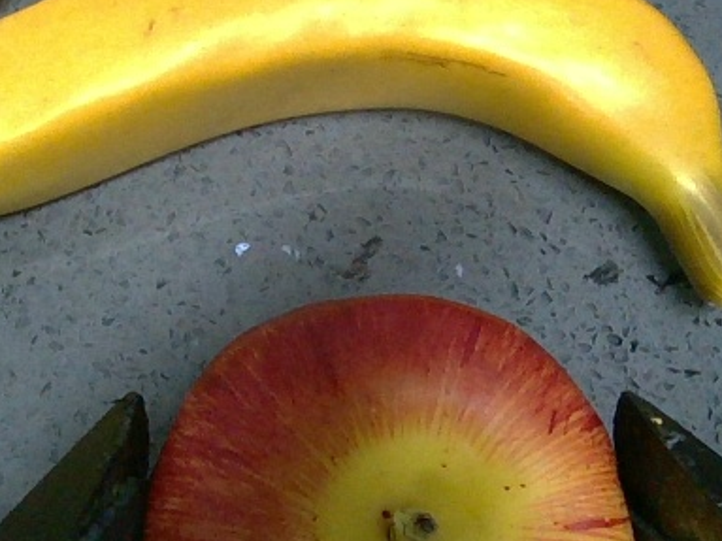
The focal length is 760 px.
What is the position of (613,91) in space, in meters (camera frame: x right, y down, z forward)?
(0.049, -0.035, 0.150)

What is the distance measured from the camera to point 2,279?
160 mm

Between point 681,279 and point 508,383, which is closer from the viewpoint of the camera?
point 508,383

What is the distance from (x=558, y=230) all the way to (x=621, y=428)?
0.080 metres

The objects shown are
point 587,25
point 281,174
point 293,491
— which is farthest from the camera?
point 281,174

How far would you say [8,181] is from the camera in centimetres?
14.9

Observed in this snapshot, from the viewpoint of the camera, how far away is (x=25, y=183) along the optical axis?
5.96 inches

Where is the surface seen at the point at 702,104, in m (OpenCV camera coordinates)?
(0.067, -0.033, 0.152)

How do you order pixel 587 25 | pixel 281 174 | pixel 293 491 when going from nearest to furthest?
pixel 293 491, pixel 587 25, pixel 281 174

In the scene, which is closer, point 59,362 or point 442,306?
point 442,306

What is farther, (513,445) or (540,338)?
(540,338)

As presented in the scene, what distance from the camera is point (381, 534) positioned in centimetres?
8.5

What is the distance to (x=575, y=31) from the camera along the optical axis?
5.91 inches

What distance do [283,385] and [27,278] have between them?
0.317 ft

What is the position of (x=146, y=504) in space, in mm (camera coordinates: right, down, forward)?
(-26, 28, 88)

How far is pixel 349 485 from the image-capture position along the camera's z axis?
0.283ft

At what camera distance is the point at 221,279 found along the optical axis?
0.534 ft

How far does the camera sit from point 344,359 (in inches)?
3.60

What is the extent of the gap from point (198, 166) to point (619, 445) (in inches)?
4.47

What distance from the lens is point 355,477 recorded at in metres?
0.087

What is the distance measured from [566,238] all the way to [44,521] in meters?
0.127

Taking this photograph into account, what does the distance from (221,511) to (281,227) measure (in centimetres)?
9.0
